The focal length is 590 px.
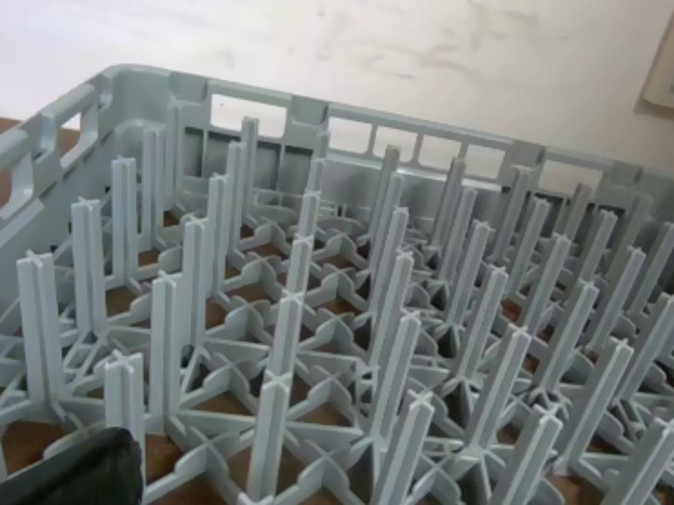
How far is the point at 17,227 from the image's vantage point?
0.34 m

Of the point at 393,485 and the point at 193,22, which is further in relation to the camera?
the point at 193,22

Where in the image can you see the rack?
(389, 320)

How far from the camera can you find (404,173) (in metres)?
0.51

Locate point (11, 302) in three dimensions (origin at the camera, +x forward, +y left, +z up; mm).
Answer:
(350, 176, -27)

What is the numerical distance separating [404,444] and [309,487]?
69 mm

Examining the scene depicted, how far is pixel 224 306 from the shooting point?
38.5 centimetres

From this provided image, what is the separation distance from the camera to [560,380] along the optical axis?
37.0 centimetres

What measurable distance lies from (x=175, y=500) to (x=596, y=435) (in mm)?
230

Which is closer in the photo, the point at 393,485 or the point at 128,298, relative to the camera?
the point at 393,485

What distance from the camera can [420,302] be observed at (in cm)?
41.3

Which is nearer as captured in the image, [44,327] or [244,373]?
[44,327]

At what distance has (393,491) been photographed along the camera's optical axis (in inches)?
9.54

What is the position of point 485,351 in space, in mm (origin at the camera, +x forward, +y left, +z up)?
(366, -95, -63)

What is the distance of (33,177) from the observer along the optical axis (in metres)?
0.36

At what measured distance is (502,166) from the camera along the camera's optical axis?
0.51 metres

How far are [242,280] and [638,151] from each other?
481 millimetres

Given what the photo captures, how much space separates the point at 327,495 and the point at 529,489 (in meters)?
0.09
